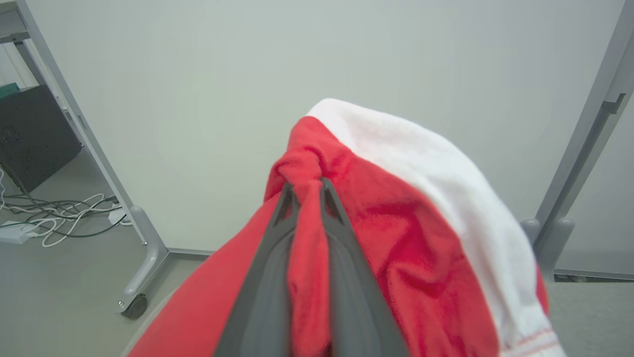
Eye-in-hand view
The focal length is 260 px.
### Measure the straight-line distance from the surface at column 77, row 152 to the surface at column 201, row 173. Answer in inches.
58.7

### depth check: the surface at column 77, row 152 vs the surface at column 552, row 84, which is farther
surface at column 77, row 152

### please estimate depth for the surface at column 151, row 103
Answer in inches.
20.0

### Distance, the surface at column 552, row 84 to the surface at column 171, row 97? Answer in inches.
26.4

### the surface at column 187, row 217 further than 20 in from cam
Yep

